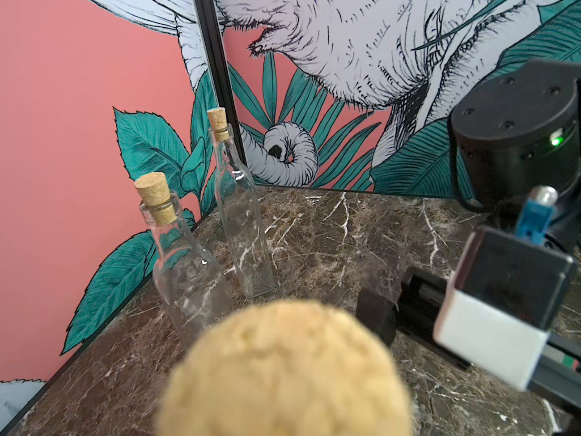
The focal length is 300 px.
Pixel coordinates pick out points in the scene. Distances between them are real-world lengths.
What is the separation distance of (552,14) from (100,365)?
87.5 centimetres

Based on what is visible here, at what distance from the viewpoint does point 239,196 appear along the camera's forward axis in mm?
407

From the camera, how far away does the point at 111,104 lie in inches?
20.38

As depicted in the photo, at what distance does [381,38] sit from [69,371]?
74.3 cm

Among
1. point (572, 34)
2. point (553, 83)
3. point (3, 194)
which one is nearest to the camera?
point (553, 83)

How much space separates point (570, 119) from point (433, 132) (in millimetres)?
554

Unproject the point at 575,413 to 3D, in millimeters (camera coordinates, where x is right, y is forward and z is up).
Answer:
(128, 134, -82)

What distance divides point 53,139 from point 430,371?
587mm

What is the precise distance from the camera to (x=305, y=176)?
821mm

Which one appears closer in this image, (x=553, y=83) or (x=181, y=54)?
(x=553, y=83)

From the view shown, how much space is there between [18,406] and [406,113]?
79.7 cm

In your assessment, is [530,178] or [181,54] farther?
[181,54]

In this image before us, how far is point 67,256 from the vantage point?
0.470 m

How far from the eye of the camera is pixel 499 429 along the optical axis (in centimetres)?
31.0

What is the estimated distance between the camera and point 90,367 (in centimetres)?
44.0

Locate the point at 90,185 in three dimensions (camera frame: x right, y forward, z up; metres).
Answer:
(-0.323, 0.495, 0.051)

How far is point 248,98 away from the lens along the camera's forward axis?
2.477ft

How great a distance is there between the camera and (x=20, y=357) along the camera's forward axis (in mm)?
422

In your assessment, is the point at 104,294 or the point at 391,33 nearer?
the point at 104,294

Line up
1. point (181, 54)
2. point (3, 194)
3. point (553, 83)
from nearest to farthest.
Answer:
point (553, 83) → point (3, 194) → point (181, 54)

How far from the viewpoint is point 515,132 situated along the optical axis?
141mm

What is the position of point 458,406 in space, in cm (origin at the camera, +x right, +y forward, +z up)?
(18.4, 33.1, -19.3)

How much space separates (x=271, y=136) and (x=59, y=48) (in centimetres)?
45.5
